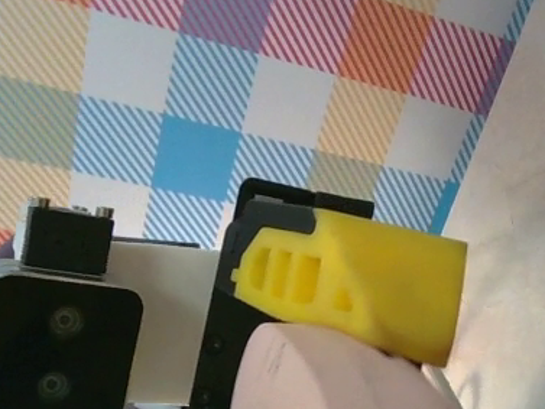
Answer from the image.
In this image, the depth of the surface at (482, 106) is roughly 0.669 m.
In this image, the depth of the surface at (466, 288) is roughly 0.578 m.
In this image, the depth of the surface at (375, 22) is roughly 0.625 m.
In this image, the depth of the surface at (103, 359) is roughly 0.156 m.
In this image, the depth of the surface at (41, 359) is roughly 0.149 m.
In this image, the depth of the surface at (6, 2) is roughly 0.593 m.
